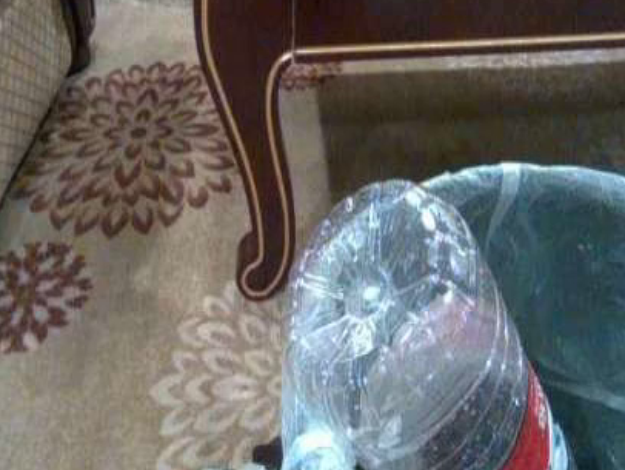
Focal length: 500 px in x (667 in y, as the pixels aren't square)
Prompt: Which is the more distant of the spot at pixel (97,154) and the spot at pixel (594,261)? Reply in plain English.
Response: Of the spot at pixel (97,154) and the spot at pixel (594,261), the more distant from the viewpoint is the spot at pixel (97,154).

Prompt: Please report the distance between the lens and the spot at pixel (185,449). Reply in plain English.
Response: From the lens, the spot at pixel (185,449) is about 64.4 centimeters away.

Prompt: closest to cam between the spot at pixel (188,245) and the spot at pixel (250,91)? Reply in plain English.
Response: Between the spot at pixel (250,91) and the spot at pixel (188,245), the nearer to the camera turns out to be the spot at pixel (250,91).

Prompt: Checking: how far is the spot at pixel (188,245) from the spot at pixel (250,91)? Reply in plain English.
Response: The 3D distance between the spot at pixel (188,245) and the spot at pixel (250,91) comes to 32.4 centimeters.

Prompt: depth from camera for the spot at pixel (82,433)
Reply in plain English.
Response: The camera sees the spot at pixel (82,433) at a depth of 64.9 centimeters.

